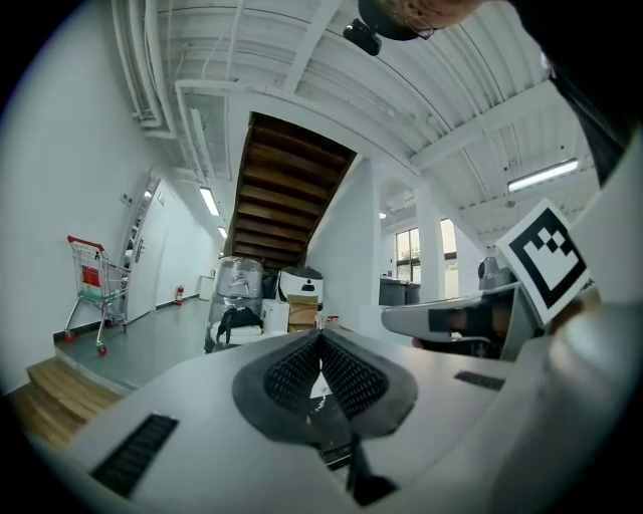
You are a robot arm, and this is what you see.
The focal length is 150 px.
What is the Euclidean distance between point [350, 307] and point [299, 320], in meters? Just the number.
0.53
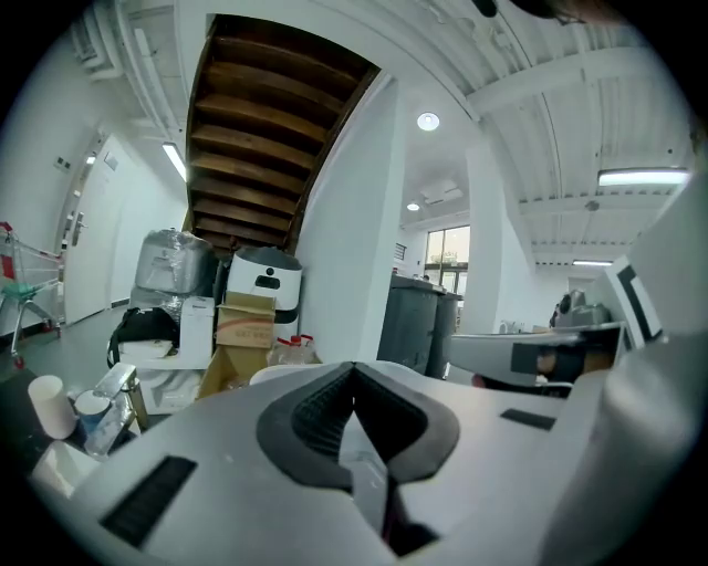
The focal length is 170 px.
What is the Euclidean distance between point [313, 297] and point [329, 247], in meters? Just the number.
0.39
